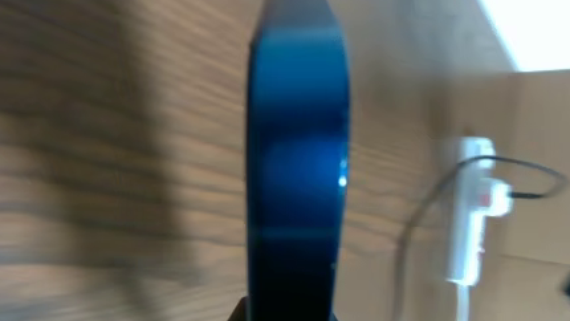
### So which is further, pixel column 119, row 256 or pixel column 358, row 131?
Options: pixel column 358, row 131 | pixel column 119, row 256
pixel column 358, row 131

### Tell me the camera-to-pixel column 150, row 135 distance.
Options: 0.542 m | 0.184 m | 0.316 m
0.184 m

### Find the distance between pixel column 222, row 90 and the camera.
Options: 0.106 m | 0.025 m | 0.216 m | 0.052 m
0.216 m

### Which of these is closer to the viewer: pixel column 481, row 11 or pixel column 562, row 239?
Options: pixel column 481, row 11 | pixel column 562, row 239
pixel column 481, row 11

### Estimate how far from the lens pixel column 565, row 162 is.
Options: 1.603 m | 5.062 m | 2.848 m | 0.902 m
0.902 m

